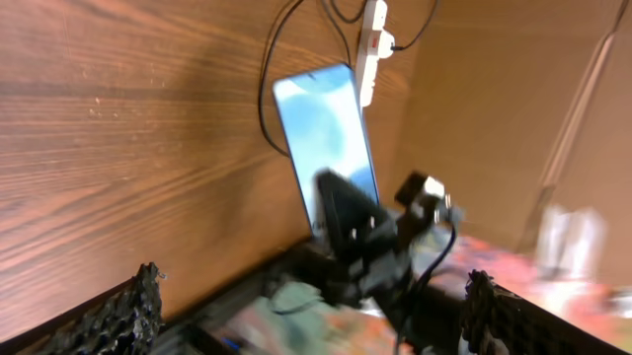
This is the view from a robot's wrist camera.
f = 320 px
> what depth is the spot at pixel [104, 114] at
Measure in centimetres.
About 28.5 cm.
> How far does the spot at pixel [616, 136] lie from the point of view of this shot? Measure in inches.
About 30.4 in.
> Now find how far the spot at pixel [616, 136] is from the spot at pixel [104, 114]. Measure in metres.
About 1.040 m.
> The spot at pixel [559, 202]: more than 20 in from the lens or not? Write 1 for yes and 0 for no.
1
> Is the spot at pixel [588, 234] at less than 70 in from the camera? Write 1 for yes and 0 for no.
1
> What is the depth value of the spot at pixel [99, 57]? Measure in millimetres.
About 270 mm.
